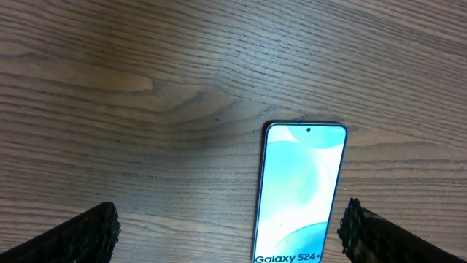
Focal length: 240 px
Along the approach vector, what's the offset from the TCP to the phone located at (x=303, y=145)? 110 mm
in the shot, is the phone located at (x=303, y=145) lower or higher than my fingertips Higher
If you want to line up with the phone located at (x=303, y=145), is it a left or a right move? Right
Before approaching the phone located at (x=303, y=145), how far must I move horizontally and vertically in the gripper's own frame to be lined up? 61 mm to the right, 29 mm down
